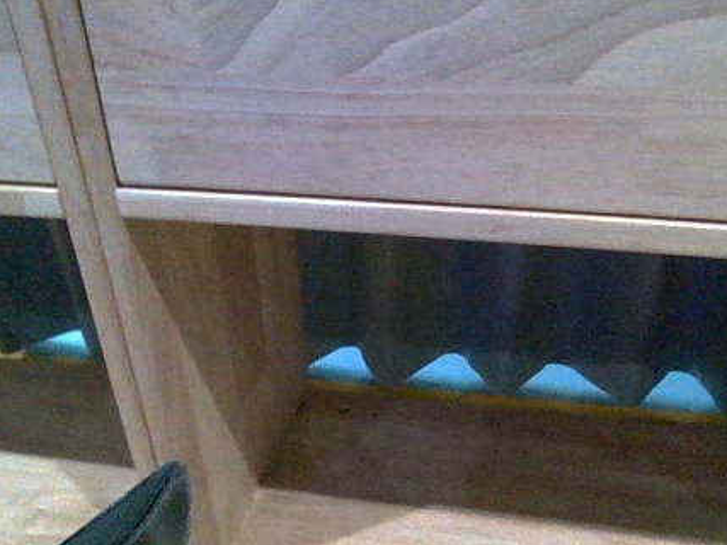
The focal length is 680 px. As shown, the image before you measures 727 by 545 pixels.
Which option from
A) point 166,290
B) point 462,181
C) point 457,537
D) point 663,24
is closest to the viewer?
point 663,24

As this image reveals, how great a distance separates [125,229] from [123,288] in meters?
0.041

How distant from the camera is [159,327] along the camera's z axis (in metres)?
0.467

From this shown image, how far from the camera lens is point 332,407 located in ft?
2.646

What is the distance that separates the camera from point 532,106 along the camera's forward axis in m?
0.332

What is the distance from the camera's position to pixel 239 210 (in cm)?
37.9

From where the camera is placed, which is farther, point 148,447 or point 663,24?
point 148,447

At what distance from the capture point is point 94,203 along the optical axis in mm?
398

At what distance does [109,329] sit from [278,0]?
24.0 cm

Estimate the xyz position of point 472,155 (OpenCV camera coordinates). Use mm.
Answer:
(56, -59, 349)

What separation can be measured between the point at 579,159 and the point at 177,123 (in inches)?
8.48

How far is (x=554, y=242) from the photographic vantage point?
1.174ft

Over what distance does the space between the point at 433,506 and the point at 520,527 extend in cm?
8.6

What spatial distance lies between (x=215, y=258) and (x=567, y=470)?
0.433 meters

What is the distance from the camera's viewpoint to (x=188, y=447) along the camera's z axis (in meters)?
0.528

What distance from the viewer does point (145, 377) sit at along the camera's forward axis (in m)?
0.474

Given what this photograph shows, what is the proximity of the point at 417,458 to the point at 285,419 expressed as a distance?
0.152 m

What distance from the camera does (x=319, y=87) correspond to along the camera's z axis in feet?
1.158

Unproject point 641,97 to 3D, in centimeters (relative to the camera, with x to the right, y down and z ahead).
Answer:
(13.1, -8.2, 31.8)

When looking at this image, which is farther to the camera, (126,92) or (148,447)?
(148,447)

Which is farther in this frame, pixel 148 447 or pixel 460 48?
pixel 148 447

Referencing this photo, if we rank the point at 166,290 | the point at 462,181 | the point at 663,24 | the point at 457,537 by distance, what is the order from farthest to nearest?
1. the point at 457,537
2. the point at 166,290
3. the point at 462,181
4. the point at 663,24

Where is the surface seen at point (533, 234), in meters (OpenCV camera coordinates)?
(0.090, -0.020, 0.357)
